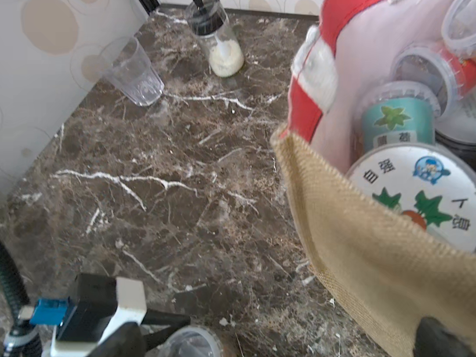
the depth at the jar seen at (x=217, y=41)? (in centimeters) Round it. ~48 cm
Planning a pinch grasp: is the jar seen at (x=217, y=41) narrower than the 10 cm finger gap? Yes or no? Yes
